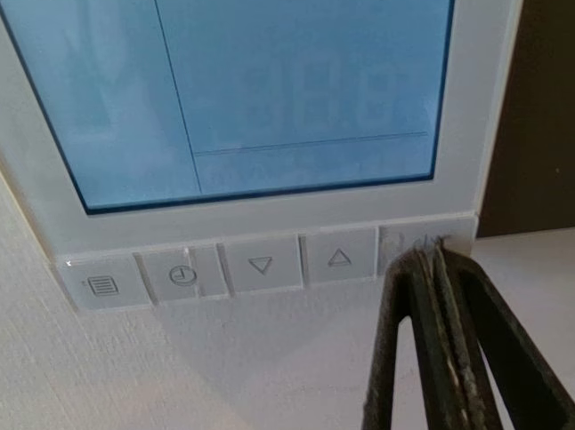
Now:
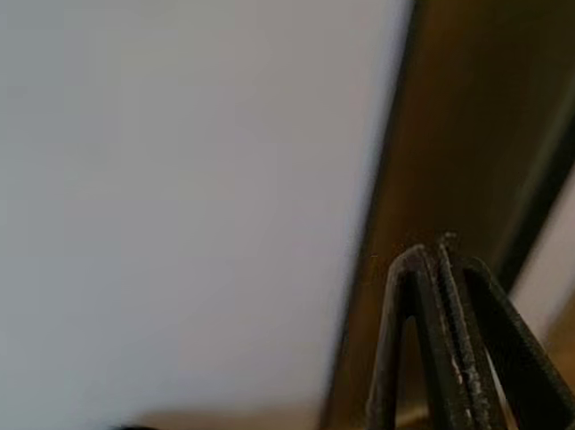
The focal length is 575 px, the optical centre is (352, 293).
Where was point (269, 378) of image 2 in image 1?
out of view
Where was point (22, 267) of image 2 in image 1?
out of view
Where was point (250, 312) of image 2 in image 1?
out of view
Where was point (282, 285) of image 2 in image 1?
out of view
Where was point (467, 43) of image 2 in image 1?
out of view
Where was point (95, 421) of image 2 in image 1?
out of view
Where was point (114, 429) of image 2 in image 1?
out of view
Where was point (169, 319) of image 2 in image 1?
out of view
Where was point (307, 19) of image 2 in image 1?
out of view
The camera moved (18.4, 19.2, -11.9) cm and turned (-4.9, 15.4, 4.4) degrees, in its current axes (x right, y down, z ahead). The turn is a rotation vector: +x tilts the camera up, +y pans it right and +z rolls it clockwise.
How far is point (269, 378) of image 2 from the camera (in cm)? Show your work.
In image 1: out of view, so can't triangulate
Depth ≈ 67.7 cm
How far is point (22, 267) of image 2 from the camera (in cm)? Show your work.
In image 1: out of view, so can't triangulate
Depth ≈ 43.9 cm
